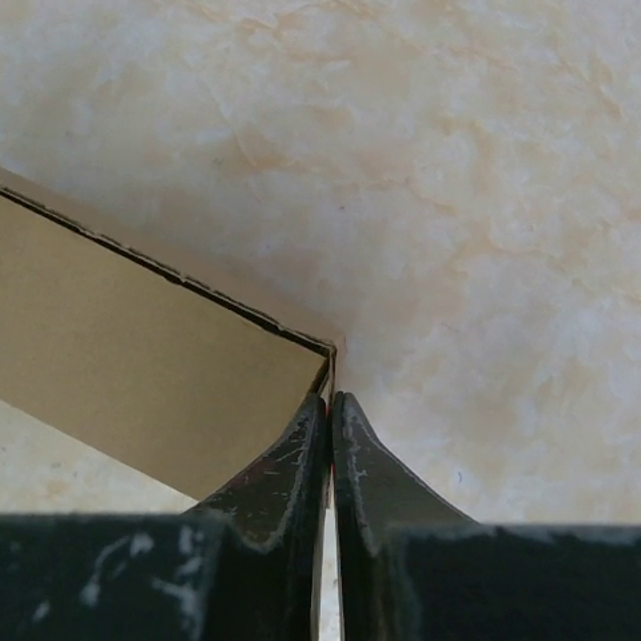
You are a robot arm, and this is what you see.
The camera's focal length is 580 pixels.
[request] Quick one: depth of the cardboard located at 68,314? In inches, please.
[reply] Close to 7.0 inches.
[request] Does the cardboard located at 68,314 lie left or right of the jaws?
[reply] It's left for the cardboard located at 68,314.
